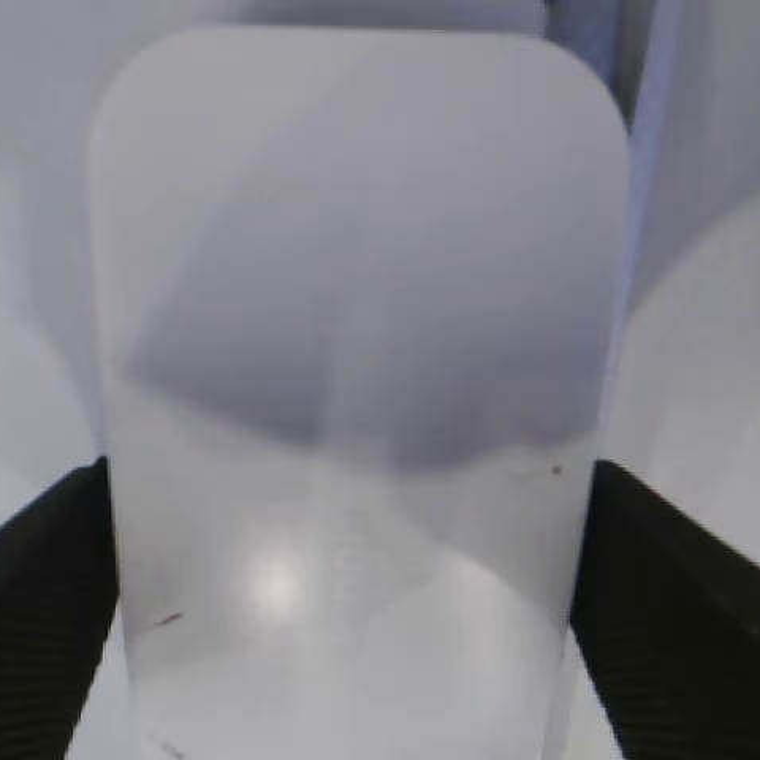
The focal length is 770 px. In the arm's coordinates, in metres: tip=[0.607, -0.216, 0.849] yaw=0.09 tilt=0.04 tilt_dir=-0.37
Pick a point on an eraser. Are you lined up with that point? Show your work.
Eraser: pixel (360, 349)
Spot straight below the gripper: (339, 513)
Gap right in the image ≈ 0.001 m
Gap up in the image ≈ 0.036 m
Image right, in the arm's axes = (cos(yaw), sin(yaw)) = (cos(0.09), sin(0.09)) = (0.996, 0.090)
Image up, in the arm's axes = (-sin(yaw), cos(yaw)) = (-0.090, 0.996)
Move = gap right * image right + gap up * image up = 0.001 * (0.996, 0.090) + 0.036 * (-0.090, 0.996) = (-0.002, 0.036) m
Target = tip + move = (0.607, -0.216) + (-0.002, 0.036) = (0.605, -0.180) m
Length of the move = sqrt((-0.002)^2 + 0.036^2) = 0.036 m
Lined up (within 0.02 m)? 0.036 >= 0.02, so no
